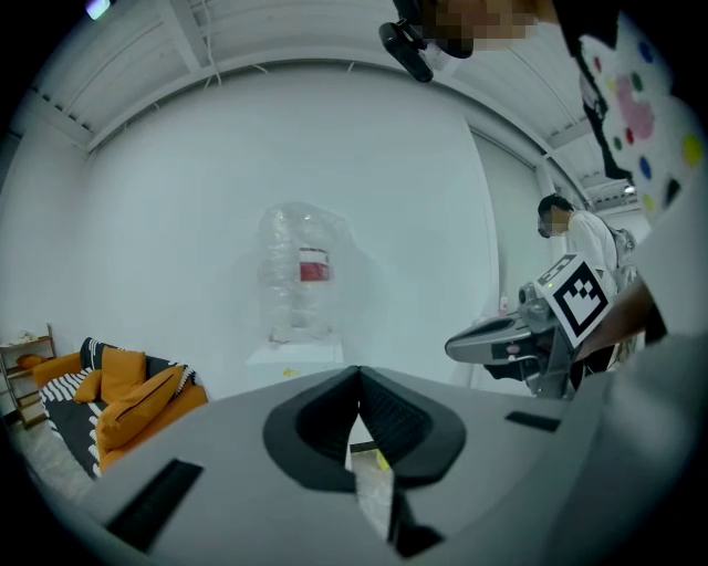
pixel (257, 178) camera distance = 26.8in
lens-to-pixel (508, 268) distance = 45.4in
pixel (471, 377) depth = 33.4in
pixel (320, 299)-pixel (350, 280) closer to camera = pixel (320, 299)
